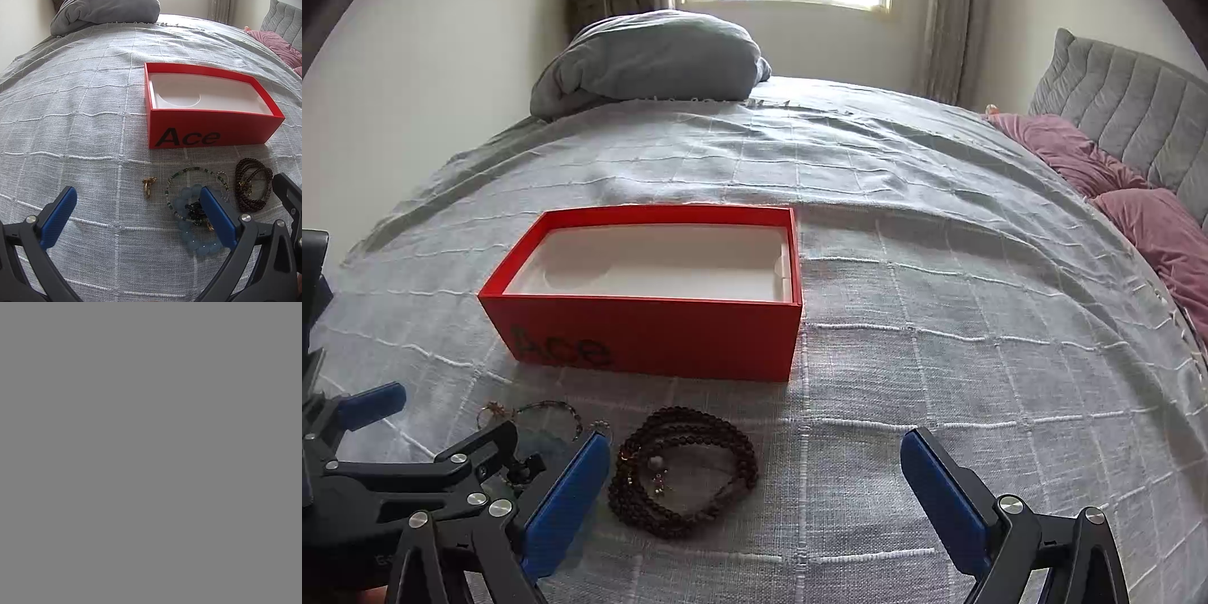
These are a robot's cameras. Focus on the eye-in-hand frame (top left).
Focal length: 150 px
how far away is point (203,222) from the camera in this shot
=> Approximately 12.2 cm.
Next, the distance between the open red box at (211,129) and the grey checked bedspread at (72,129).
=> Approximately 16.9 cm.
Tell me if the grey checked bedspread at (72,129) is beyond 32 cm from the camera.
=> No.
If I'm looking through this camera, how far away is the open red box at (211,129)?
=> Approximately 13.9 cm.
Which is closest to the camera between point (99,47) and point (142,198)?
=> Point (142,198).
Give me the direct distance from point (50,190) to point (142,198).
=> Approximately 10.5 cm.
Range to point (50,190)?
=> Approximately 13.3 cm.
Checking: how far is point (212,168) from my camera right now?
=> Approximately 15.3 cm.
